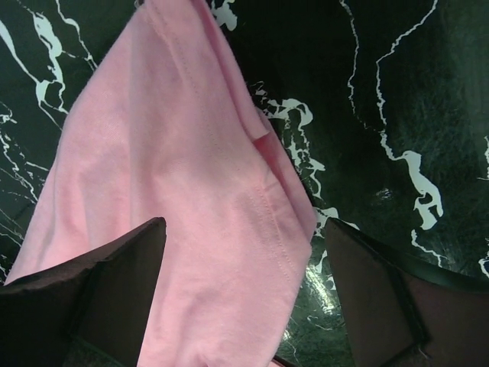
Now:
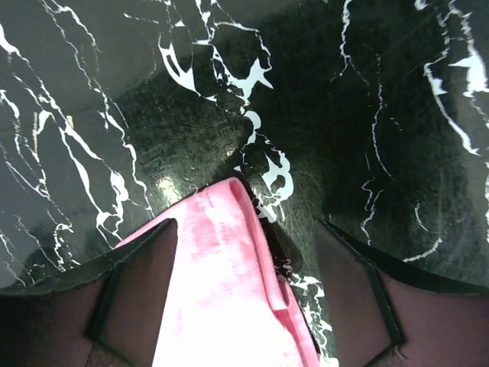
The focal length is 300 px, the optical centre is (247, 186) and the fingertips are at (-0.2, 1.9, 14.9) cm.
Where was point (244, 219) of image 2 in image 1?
[203, 30]
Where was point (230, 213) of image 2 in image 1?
[185, 23]
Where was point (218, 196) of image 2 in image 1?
[168, 2]
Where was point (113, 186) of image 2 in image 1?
[41, 37]
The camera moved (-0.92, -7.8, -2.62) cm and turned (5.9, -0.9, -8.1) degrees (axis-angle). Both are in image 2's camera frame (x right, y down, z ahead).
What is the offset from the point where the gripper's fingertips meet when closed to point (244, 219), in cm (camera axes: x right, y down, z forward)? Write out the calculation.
In image 1: (203, 30)
Lens distortion: small
Without the rotation = (203, 30) rotated by (-5.9, 0.9, 8.1) degrees = (229, 63)
Shift in y = 63 - 219 = -156 px
Pixels from centre = 63 - 186 = -123 px
Depth = (focal length · move down - pixels from centre · move ahead) / shift = (300 · (-7.8) - (-123) · (-2.62)) / (-156) = (-2340 - 322.26) / (-156) = -2662.26 / (-156) = 17.1 cm
Right of the camera = (x - centre x) · depth / focal length = (244 - 247) · 17.1 / 300 = -0.2 cm
Down from the camera = (y - centre y) · depth / focal length = (219 - 186) · 17.1 / 300 = 1.9 cm
From the fingertips = (right, down, depth) - fingertips = (-0.2, 1.9, 17.1) - (-0.2, 1.9, 14.9) = (0.0, 0.0, 2.2) cm
If I closed now, would that point be between the fingertips? maybe
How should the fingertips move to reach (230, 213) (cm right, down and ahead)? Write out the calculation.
In image 1: (185, 23)
Lens distortion: small
Without the rotation = (185, 23) rotated by (-5.9, 0.9, 8.1) degrees = (213, 55)
Shift in y = 55 - 213 = -158 px
Pixels from centre = 55 - 186 = -131 px
Depth = (focal length · move down - pixels from centre · move ahead) / shift = (300 · (-7.8) - (-131) · (-2.62)) / (-158) = (-2340 - 343.22) / (-158) = -2683.22 / (-158) = 17.0 cm
Right of the camera = (x - centre x) · depth / focal length = (230 - 247) · 17.0 / 300 = -1.0 cm
Down from the camera = (y - centre y) · depth / focal length = (213 - 186) · 17.0 / 300 = 1.5 cm
From the fingertips = (right, down, depth) - fingertips = (-1.0, 1.5, 17.0) - (-0.2, 1.9, 14.9) = (-0.8, -0.4, 2.1) cm
If I closed now, would that point be between the fingertips? no
